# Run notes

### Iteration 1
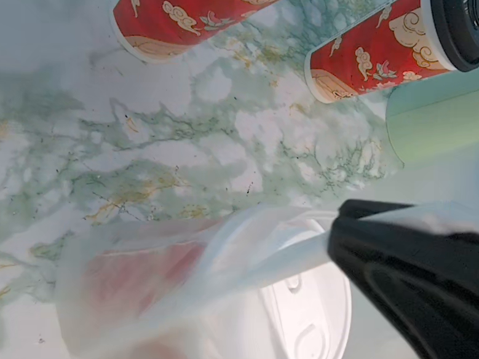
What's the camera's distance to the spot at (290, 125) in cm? The estimated depth of the spot at (290, 125) from the camera is 44.4 centimeters.
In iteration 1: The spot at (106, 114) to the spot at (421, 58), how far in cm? The distance from the spot at (106, 114) to the spot at (421, 58) is 26.4 centimeters.

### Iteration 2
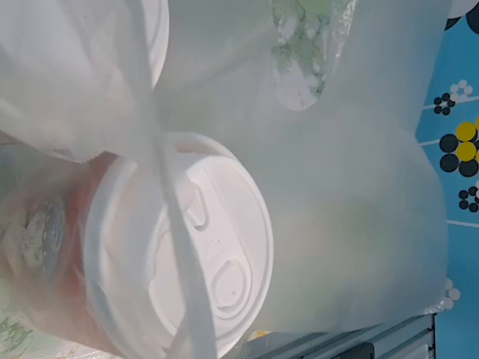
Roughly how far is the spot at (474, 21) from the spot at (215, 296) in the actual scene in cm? The distance of the spot at (474, 21) from the spot at (215, 296) is about 72.6 centimeters.
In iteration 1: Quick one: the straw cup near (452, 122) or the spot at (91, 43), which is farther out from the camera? Of the spot at (91, 43) and the straw cup near (452, 122), the one farther from the camera is the straw cup near (452, 122).
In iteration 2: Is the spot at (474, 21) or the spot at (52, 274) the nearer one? Between the spot at (474, 21) and the spot at (52, 274), the one more in the foreground is the spot at (52, 274).

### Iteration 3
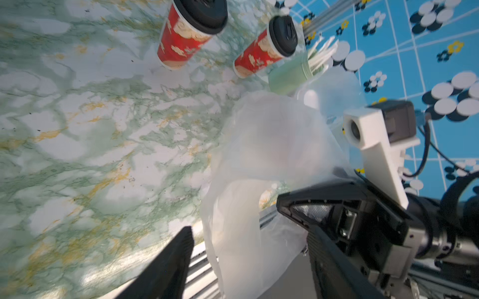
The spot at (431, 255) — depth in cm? From where the picture was taken, the spot at (431, 255) is about 15.2 centimeters away.

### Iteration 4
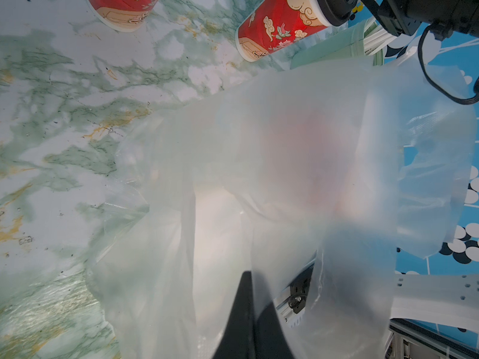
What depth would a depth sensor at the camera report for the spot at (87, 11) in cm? In this image, the depth of the spot at (87, 11) is roughly 22.3 centimeters.
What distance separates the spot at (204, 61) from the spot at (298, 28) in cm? The Euclidean distance from the spot at (204, 61) to the spot at (298, 28) measures 14.5 centimeters.
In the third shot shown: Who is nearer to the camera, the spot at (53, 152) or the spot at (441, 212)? Between the spot at (53, 152) and the spot at (441, 212), the one that comes first in depth is the spot at (441, 212).
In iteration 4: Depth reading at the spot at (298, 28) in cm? From the look of it, the spot at (298, 28) is 26.0 centimeters from the camera.
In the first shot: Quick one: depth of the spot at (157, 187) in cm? The photo places the spot at (157, 187) at a depth of 34.5 centimeters.
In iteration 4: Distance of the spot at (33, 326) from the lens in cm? The estimated depth of the spot at (33, 326) from the camera is 21.5 centimeters.
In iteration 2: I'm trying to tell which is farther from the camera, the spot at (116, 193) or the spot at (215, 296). Checking the spot at (116, 193) against the spot at (215, 296), the farther from the camera turns out to be the spot at (215, 296).
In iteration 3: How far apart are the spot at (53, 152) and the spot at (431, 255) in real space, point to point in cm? The spot at (53, 152) and the spot at (431, 255) are 47.5 centimeters apart.
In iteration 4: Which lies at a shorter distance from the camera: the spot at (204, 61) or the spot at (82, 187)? Measured from the camera, the closer of the spot at (204, 61) and the spot at (82, 187) is the spot at (82, 187).
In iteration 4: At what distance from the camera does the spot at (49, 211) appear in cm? The photo places the spot at (49, 211) at a depth of 21.5 centimeters.
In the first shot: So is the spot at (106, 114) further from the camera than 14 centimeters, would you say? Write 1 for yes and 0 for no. 1
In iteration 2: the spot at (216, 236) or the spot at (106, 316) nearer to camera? Of the spot at (216, 236) and the spot at (106, 316), the one in front from the camera's view is the spot at (106, 316).
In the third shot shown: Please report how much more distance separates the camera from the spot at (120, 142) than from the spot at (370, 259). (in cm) The depth gap between the spot at (370, 259) and the farther spot at (120, 142) is 15.6 centimeters.
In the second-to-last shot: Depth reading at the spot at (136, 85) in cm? The spot at (136, 85) lies at roughly 33.2 centimeters from the camera.
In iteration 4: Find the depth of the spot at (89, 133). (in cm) The camera sees the spot at (89, 133) at a depth of 23.1 centimeters.
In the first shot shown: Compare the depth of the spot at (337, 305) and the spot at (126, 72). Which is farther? Measured from the camera, the farther of the spot at (337, 305) and the spot at (126, 72) is the spot at (126, 72).
